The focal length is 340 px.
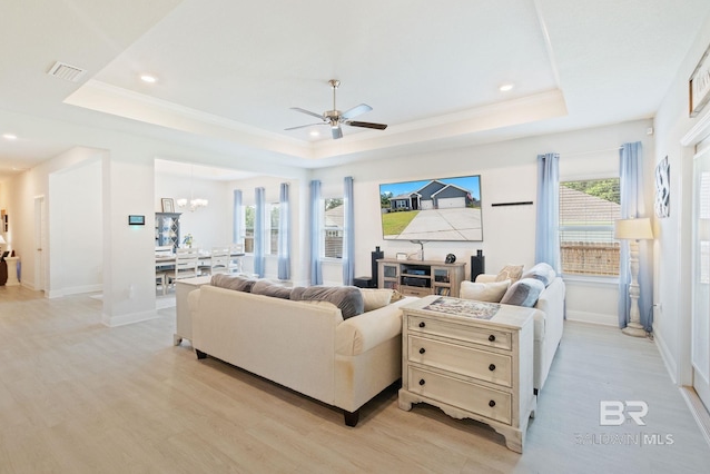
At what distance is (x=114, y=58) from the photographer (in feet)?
9.29

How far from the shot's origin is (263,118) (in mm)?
5203

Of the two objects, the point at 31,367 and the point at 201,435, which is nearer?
the point at 201,435

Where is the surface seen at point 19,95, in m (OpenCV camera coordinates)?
(-3.47, -1.47, 3.54)

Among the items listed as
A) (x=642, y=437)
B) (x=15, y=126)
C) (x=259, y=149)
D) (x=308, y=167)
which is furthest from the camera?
(x=308, y=167)

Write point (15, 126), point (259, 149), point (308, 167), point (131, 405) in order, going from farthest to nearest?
point (308, 167)
point (259, 149)
point (15, 126)
point (131, 405)

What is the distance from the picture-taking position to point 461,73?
3786 millimetres

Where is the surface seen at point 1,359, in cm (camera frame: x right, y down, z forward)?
(-362, 126, 350)

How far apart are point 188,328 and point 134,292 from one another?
1808 mm

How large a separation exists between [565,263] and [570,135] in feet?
6.13

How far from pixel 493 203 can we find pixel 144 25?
16.6 feet

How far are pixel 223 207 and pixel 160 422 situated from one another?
869 centimetres

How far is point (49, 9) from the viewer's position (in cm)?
222

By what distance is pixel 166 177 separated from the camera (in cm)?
911

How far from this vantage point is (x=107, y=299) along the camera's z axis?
481cm

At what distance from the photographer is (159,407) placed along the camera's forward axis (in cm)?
258

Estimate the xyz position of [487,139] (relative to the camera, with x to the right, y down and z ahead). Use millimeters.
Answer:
(2094, -1536, 5388)

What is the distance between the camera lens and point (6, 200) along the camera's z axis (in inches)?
359

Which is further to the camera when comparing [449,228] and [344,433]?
[449,228]

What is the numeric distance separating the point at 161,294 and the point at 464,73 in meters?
6.62

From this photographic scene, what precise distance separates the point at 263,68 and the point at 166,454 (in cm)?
347

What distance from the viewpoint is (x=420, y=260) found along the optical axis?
5950 mm

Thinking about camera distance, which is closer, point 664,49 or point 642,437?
point 642,437
